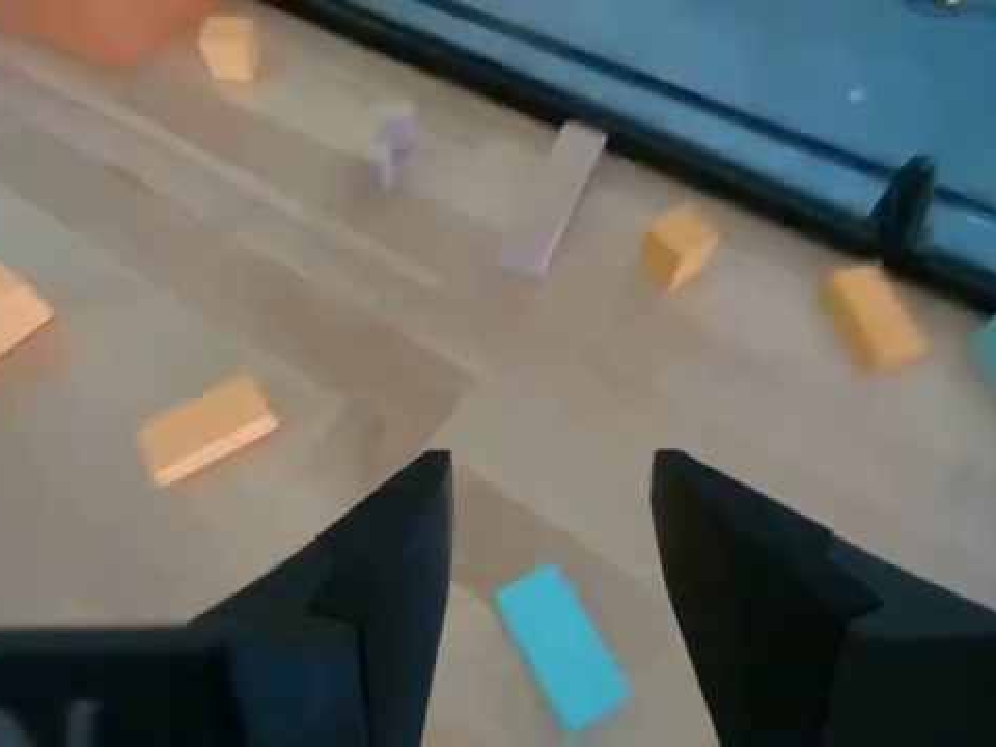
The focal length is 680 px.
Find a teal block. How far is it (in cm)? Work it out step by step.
Pixel: (561, 638)
Edge pixels: (529, 667), (595, 627)
Size in the image = sqrt((595 - 529)**2 + (667 - 627)**2) = 77 px
Actual size ~ 3.1 cm
Distance from the camera = focal length * actual size / size in the image = 680 * 3.1 / 77 = 27.4 cm
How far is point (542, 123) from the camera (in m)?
0.47
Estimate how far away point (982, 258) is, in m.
0.38
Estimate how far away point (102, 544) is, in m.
0.31
